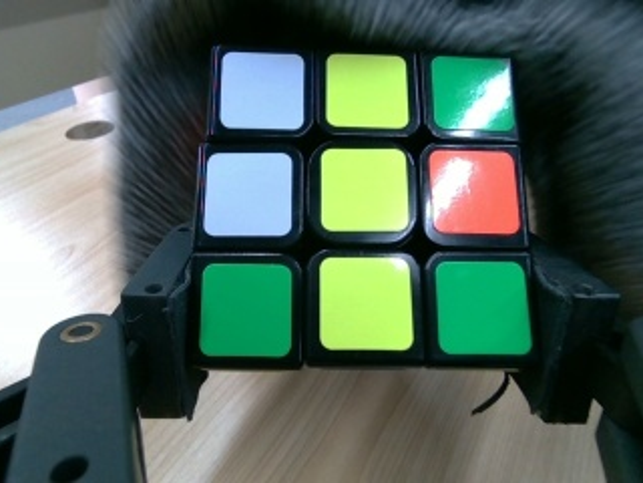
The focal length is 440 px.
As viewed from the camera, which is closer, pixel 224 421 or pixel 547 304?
pixel 547 304

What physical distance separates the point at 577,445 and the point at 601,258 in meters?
0.119

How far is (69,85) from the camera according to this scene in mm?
1555

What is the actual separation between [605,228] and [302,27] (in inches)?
3.35

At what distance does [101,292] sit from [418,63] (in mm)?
231

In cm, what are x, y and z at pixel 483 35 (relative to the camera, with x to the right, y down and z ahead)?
(3.6, -4.6, 9.8)

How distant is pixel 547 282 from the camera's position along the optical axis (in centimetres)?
7.9

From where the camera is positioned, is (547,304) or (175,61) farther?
(175,61)

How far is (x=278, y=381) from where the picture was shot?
20.5cm

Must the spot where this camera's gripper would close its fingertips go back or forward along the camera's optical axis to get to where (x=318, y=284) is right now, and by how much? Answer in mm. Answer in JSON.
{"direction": "back", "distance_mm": 33}

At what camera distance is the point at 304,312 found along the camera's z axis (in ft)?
0.263

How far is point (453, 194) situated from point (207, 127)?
0.162ft

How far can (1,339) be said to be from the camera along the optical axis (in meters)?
0.223

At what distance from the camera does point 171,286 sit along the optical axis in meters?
0.075

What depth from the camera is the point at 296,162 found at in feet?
0.280

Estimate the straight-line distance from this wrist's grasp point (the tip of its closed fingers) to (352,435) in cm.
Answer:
10.3

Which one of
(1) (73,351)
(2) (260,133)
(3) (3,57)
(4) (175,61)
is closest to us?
(1) (73,351)

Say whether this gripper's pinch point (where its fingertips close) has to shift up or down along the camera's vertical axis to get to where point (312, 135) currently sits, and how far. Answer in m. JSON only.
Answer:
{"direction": "up", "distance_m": 0.028}

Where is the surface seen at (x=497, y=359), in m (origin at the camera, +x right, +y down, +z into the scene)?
(0.031, 0.021, 0.079)

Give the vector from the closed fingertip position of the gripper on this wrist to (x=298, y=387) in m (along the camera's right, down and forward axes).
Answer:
(-0.015, 0.060, 0.089)

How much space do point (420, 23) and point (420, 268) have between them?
4.9 centimetres

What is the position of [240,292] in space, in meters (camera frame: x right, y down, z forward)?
(-0.015, 0.009, 0.080)

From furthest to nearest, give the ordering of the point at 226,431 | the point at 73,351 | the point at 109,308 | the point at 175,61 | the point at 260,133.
the point at 109,308 > the point at 226,431 > the point at 175,61 > the point at 260,133 > the point at 73,351

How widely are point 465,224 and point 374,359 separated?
0.100 feet

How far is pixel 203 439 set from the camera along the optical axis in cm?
18.2

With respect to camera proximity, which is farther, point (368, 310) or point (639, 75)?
point (639, 75)

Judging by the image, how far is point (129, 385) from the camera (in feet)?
0.197
